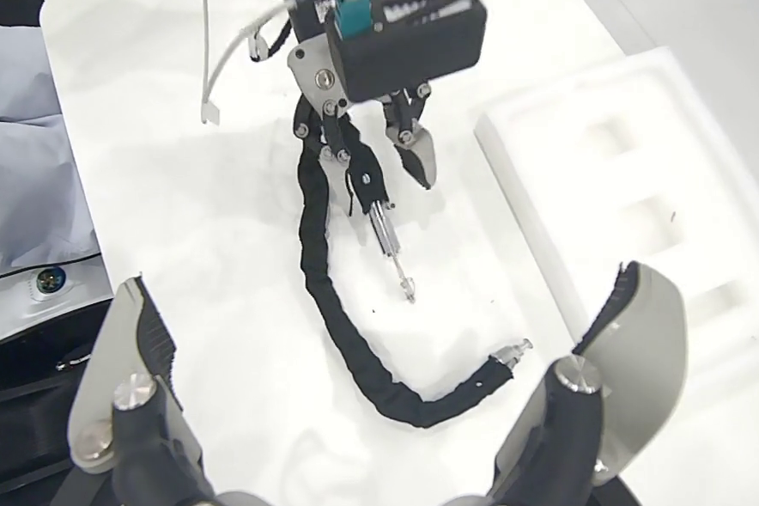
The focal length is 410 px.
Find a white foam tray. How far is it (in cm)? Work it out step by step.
Position in the image: (613, 166)
Opposite edges: (578, 73), (728, 387)
Apparent size = √((728 − 578)² + (387 − 73)²) = 348 px
Real size ≈ 33.4 cm
Distance from the camera = focal length × real size / apparent size = 410 × 33.4 / 348 = 39.4 cm
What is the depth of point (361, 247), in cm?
41.2
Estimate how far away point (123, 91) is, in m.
0.466
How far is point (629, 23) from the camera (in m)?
1.129
